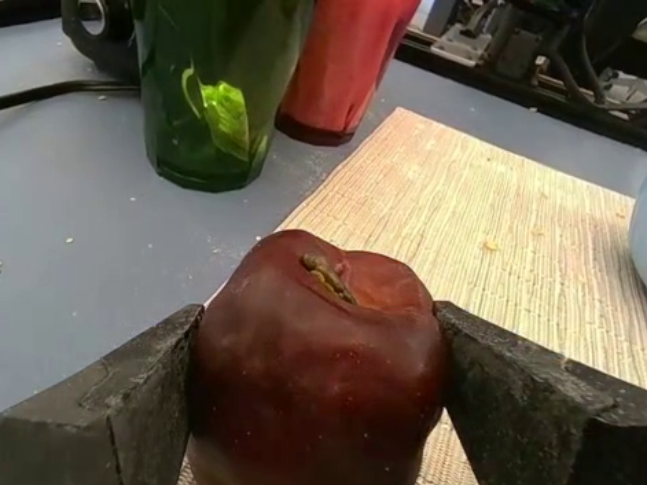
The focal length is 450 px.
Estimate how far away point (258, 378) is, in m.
0.082
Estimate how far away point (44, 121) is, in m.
0.253
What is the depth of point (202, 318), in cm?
9.6
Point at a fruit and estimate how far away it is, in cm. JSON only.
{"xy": [318, 360], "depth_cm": 8.0}
